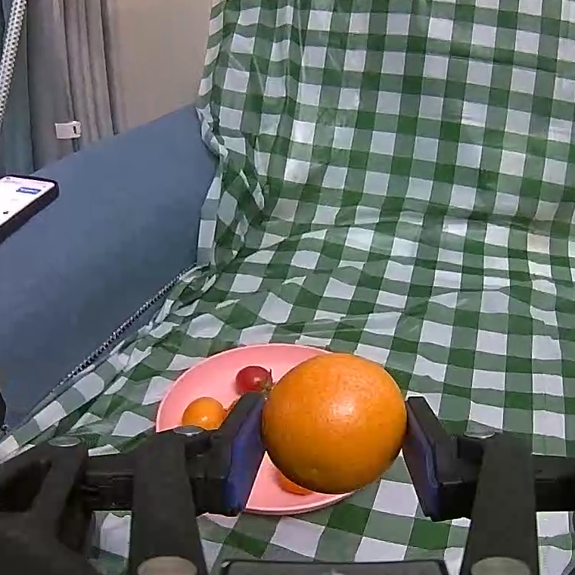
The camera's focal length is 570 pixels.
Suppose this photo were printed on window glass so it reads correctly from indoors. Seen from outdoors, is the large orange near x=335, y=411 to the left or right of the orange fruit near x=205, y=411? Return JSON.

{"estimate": "left"}

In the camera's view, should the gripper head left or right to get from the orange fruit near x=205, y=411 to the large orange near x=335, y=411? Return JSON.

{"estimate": "right"}

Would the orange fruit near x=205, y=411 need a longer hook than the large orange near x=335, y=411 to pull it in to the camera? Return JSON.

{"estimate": "yes"}

